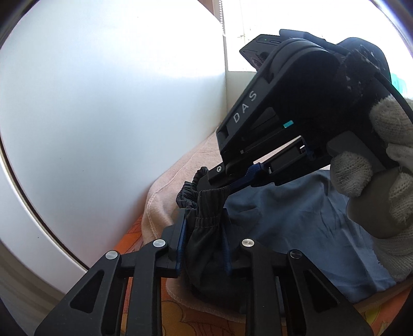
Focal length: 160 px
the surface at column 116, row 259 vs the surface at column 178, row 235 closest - the surface at column 116, row 259
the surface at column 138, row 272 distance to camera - 5.3 centimeters
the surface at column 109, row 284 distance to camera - 4.3 centimeters
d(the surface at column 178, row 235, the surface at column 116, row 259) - 3.6 centimeters
